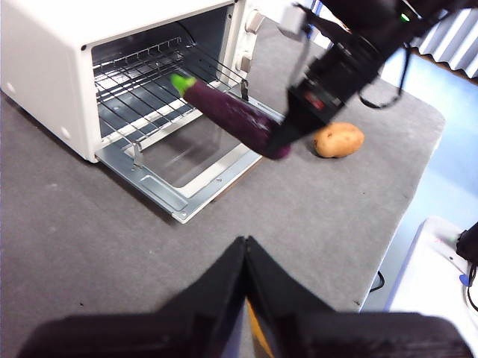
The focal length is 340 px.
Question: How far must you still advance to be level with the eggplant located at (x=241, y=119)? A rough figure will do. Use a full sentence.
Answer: In the gripper's forward direction, the gap from the tips to the eggplant located at (x=241, y=119) measures 28 centimetres.

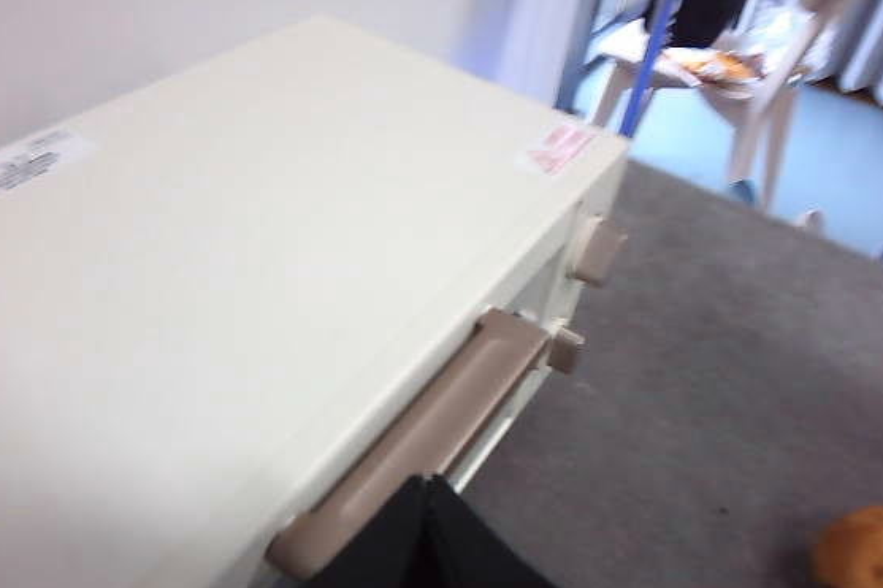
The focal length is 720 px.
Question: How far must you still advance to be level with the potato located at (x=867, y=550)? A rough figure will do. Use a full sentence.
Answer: In the gripper's forward direction, the gap from the tips to the potato located at (x=867, y=550) measures 22 centimetres.

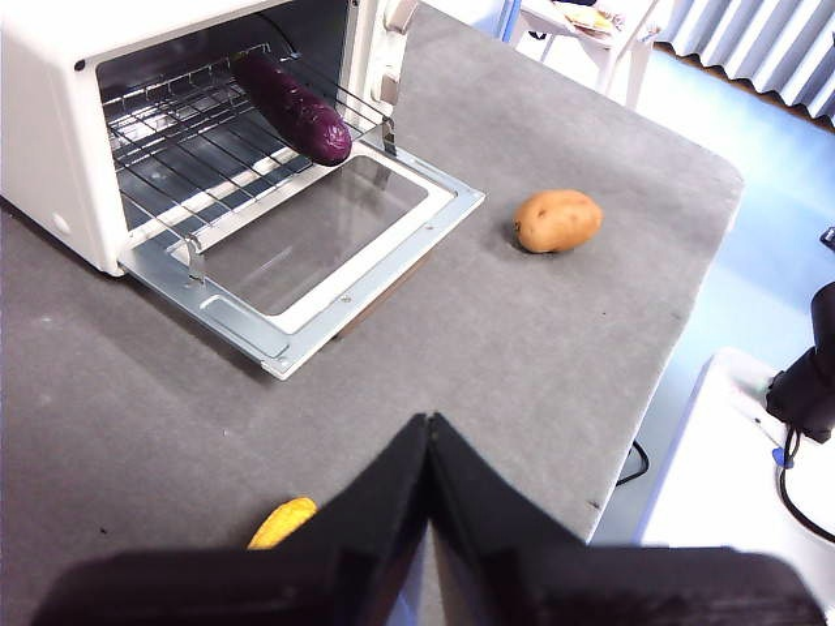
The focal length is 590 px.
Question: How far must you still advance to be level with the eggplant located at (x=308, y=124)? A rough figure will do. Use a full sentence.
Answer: In the gripper's forward direction, the gap from the tips to the eggplant located at (x=308, y=124) measures 40 centimetres.

